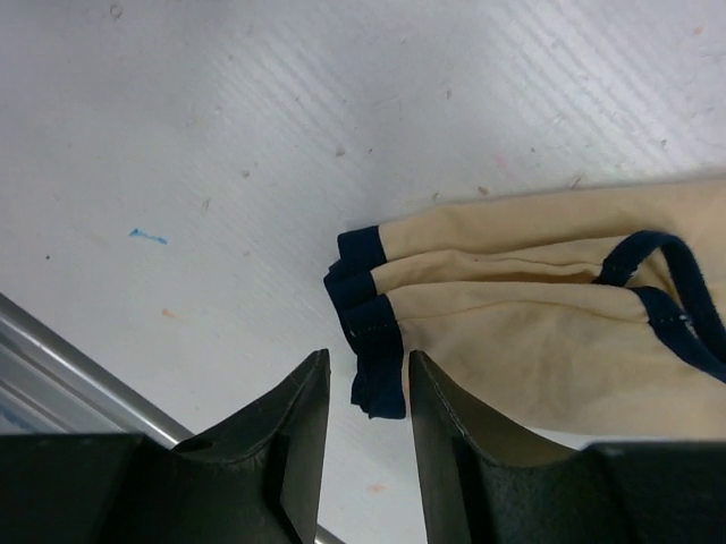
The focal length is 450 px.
Input: What distance is the worktop near x=227, y=136 from the camera at? Answer in mm. Just the number.
Output: 156
Input: Find the distance between the underwear near x=533, y=306 and the camera. Answer in mm. Just the number.
Output: 151
Input: Could you check if the spot at x=306, y=404 is closer to the camera than 50 mm? True or false?
Output: false
Input: In the actual world, the worktop near x=227, y=136 is how far from the spot at x=306, y=404? Answer in mm. Just the number.
Output: 101
Input: Could you tell me how far apart the underwear near x=533, y=306 and the spot at x=347, y=151 really are? Answer in mm. Just the number.
Output: 82
Input: How far is the spot at x=347, y=151 from me, looking through this camera? Answer in mm. Just the number.
Output: 151
Input: How do the spot at x=298, y=266 and the spot at x=482, y=124 compare, which is closer to the camera?
Output: spot at x=482, y=124
Input: Estimate how far from the lens the spot at x=134, y=59 is. Answer in mm. Just the number.
Output: 150
